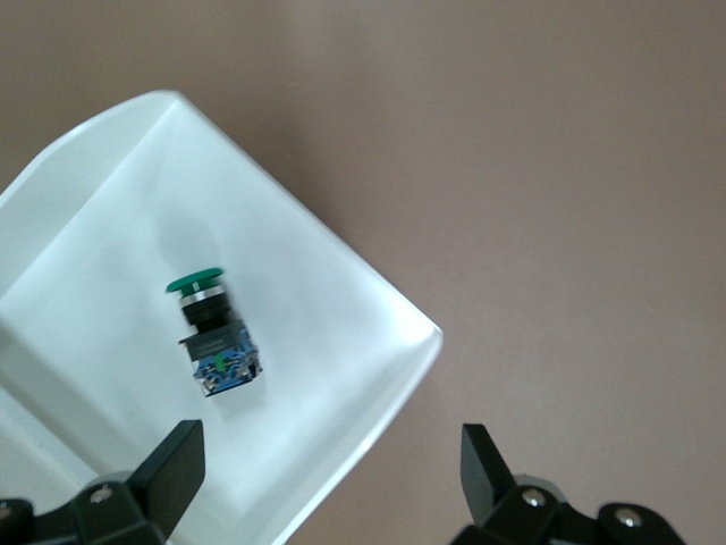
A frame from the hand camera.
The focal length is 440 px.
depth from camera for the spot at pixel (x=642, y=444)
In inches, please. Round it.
14 in
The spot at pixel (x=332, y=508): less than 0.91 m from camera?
yes
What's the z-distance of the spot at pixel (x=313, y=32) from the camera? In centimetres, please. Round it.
38 cm
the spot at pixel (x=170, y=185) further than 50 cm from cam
no
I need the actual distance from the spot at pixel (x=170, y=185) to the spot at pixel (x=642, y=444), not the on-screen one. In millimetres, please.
428 mm
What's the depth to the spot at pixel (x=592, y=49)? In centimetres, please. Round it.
37 cm
